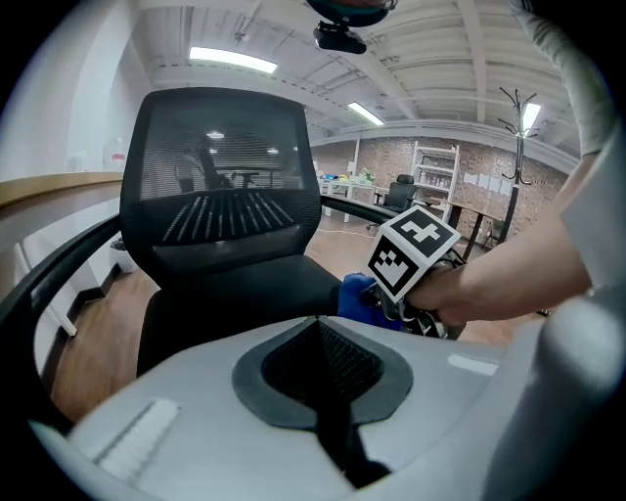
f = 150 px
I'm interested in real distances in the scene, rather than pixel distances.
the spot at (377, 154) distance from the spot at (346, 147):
1.171 meters
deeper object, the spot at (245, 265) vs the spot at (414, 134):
The spot at (414, 134)
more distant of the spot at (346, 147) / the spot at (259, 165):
The spot at (346, 147)
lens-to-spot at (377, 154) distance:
4.040 meters
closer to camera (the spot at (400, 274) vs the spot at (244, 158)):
The spot at (400, 274)
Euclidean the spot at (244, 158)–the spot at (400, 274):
0.405 meters
